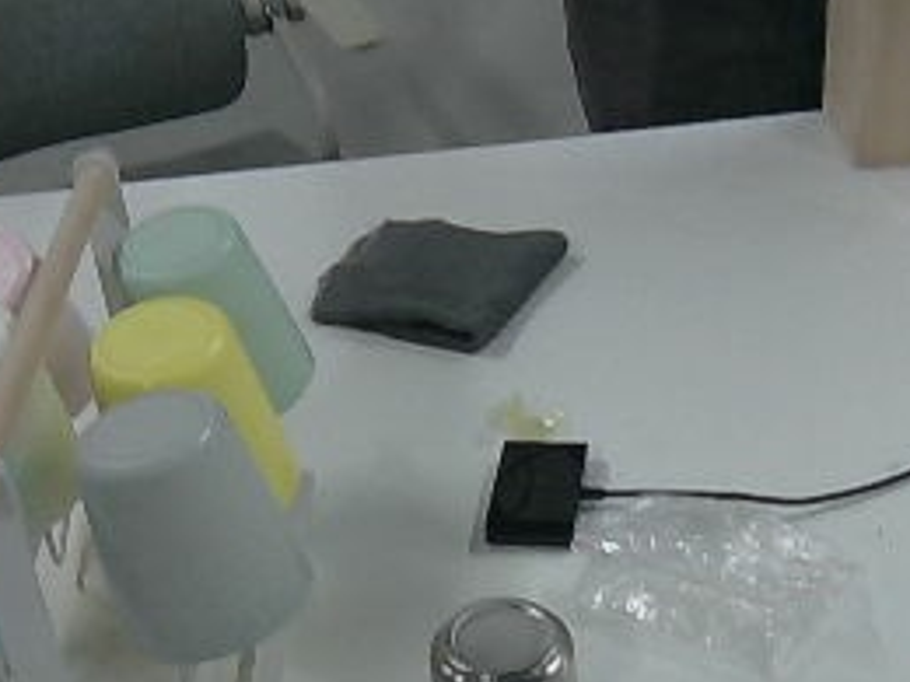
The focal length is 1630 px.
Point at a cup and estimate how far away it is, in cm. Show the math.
Position in the image: (201, 554)
Edges: (123, 404), (245, 648)
Span in pixels = sqrt((245 - 123)**2 + (648 - 404)**2) = 273 px
True span ~ 9.8 cm
Depth = focal length * true span / span in pixels = 1630 * 9.8 / 273 = 58.5 cm
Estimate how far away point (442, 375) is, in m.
0.89
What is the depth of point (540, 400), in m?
0.86
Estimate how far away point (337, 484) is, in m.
0.82
